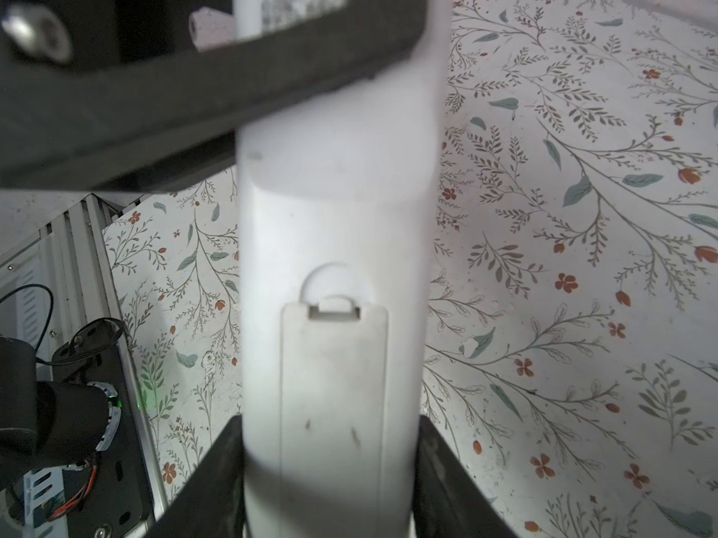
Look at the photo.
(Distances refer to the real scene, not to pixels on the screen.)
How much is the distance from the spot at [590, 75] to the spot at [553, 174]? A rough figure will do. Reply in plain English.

From the spot at [590, 75] to the spot at [553, 174] it is 14 cm.

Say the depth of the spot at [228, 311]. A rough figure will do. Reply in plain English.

Judging by eye, the spot at [228, 311] is 31 cm from the camera.

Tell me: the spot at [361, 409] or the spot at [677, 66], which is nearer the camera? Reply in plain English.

Of the spot at [361, 409] and the spot at [677, 66], the lower depth value goes to the spot at [361, 409].

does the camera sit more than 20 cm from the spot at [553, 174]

yes

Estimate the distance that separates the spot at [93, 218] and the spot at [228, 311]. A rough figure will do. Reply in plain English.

The spot at [228, 311] lies at a distance from the spot at [93, 218] of about 28 cm.

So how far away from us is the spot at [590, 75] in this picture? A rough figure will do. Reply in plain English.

From where the picture was taken, the spot at [590, 75] is about 36 cm away.

